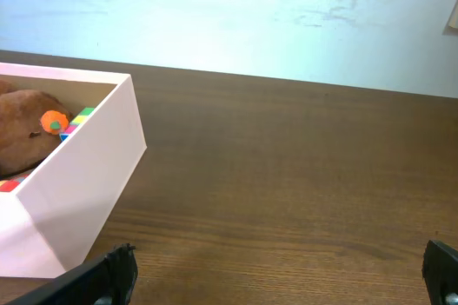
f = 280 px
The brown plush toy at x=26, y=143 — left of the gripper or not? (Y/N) Y
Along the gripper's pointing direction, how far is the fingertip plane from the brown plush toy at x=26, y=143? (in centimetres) 18.5
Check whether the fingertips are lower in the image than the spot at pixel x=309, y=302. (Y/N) N
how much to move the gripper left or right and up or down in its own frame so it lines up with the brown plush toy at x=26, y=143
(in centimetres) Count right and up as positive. [-24.7, -3.4]
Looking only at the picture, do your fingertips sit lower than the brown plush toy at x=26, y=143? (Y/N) Y
